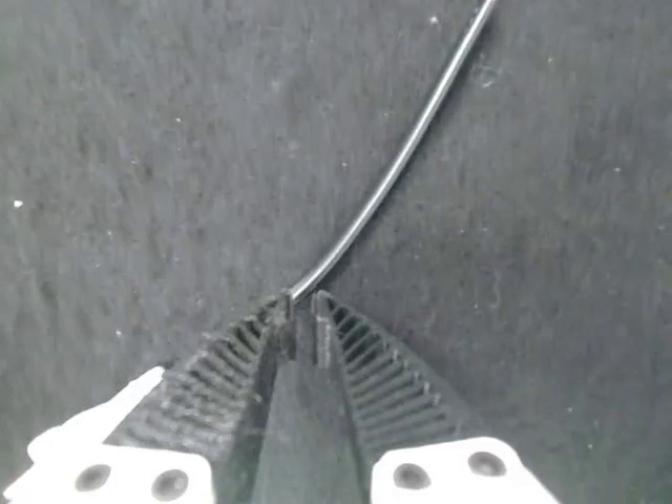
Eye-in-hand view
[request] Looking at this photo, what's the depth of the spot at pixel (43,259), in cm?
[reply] 13.4 centimetres
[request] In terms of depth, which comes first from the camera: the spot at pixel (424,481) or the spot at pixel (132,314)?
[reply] the spot at pixel (424,481)
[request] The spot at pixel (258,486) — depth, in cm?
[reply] 13.5 centimetres
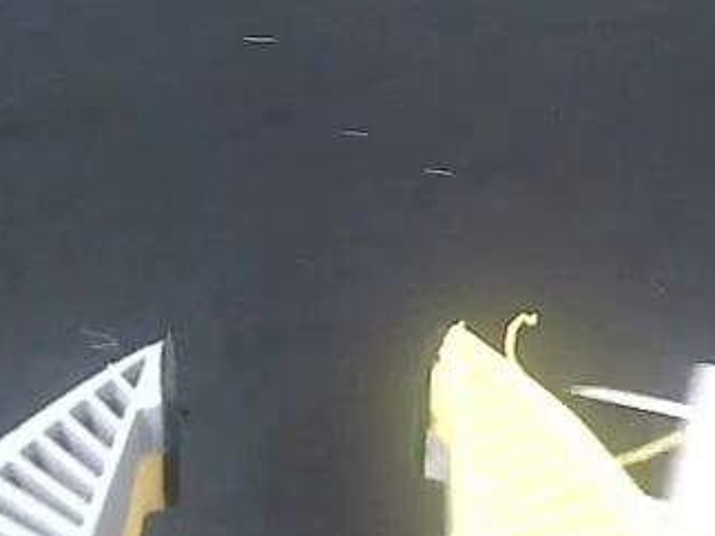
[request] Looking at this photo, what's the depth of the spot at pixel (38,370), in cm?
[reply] 21.0 centimetres
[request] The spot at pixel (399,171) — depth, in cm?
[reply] 25.3 centimetres
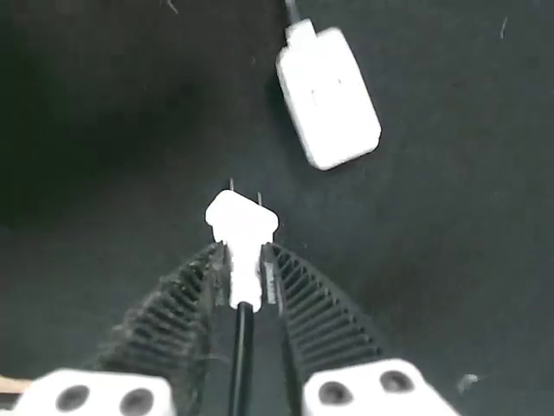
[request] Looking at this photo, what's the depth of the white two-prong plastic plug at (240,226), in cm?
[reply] 13.3 centimetres
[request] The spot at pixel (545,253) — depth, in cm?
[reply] 21.1 centimetres
